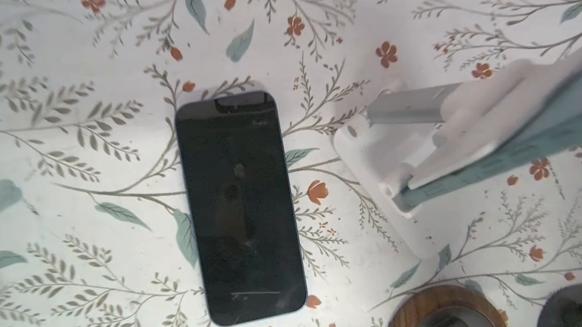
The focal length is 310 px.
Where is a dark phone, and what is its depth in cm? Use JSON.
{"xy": [241, 206], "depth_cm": 21.8}
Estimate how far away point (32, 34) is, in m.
0.219
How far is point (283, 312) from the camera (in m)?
0.219
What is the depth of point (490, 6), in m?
0.236
